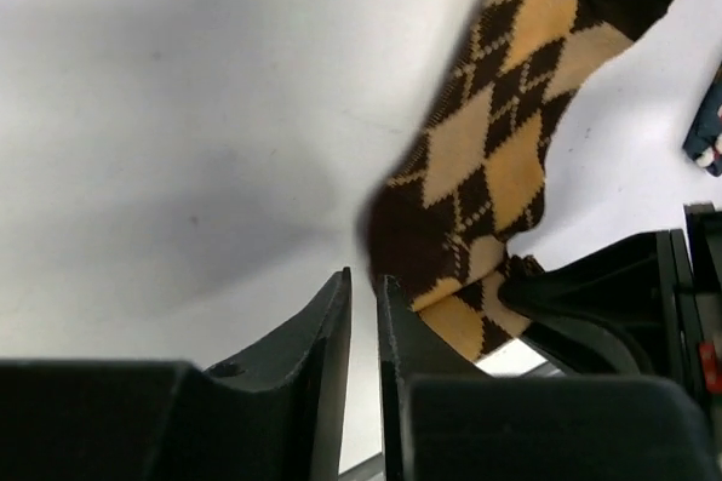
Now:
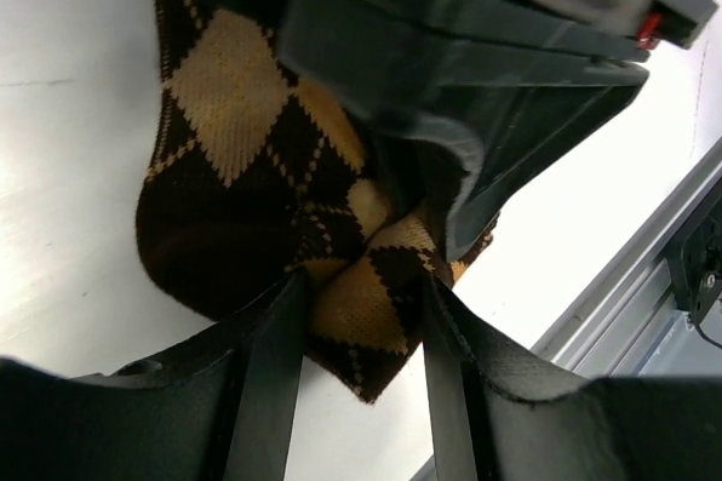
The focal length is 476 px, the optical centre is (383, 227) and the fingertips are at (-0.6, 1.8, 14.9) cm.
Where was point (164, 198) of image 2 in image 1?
[392, 200]
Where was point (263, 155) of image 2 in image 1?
[451, 196]
